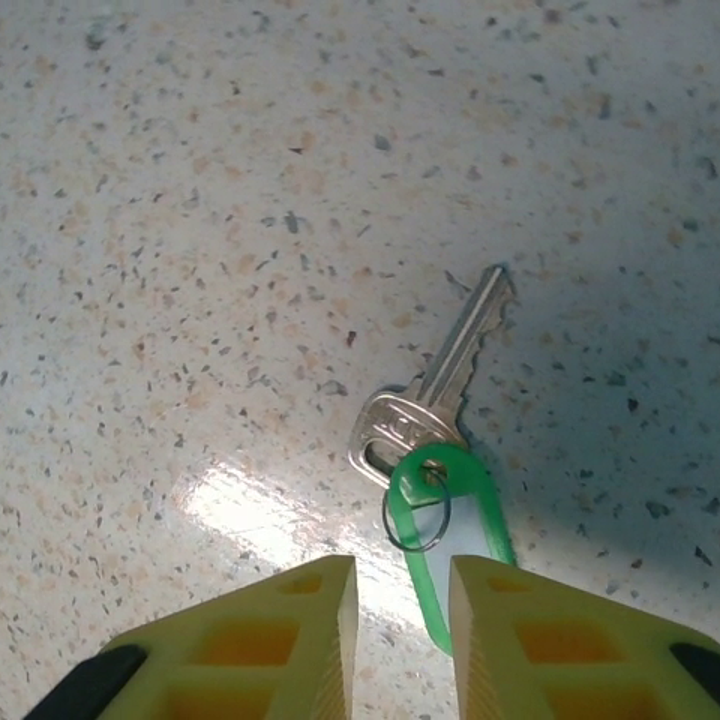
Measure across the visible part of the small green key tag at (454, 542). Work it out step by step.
Actual size ≈ 2.4 cm
Endpoints: (406, 562), (504, 523)
Size in the image = √((504 - 406)² + (562 - 523)²) = 105 px
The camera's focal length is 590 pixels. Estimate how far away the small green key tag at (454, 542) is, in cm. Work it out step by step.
Depth = focal length × actual size / size in the image = 590 × 2.4 / 105 = 13.5 cm
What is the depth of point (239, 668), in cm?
5.9
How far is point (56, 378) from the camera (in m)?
0.156
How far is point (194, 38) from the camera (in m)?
0.136
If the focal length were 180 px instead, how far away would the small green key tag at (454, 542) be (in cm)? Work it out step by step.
Depth = focal length × actual size / size in the image = 180 × 2.4 / 105 = 4.1 cm
